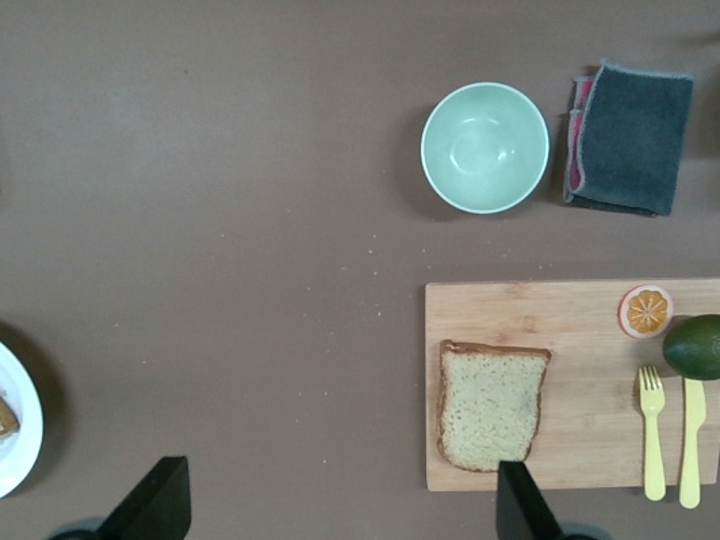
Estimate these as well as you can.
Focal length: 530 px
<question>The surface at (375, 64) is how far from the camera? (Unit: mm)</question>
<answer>I'd say 532 mm.</answer>
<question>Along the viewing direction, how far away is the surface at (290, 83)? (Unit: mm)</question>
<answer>The surface at (290, 83) sits about 538 mm away.</answer>
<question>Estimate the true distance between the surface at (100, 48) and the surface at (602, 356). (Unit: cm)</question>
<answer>About 61.3 cm, straight-line.</answer>
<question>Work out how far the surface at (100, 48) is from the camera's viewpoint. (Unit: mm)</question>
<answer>About 543 mm.</answer>
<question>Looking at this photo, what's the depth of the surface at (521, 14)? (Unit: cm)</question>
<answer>The depth is 51.8 cm.</answer>
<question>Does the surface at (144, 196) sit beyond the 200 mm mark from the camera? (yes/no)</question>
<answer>Yes.</answer>
